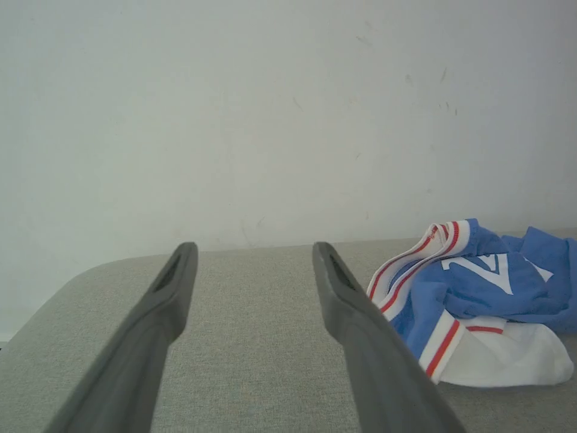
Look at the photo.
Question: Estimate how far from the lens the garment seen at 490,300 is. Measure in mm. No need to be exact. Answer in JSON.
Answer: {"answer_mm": 276}

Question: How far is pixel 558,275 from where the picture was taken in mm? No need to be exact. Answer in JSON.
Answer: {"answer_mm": 308}

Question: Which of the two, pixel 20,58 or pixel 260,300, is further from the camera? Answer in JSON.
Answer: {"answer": "pixel 20,58"}

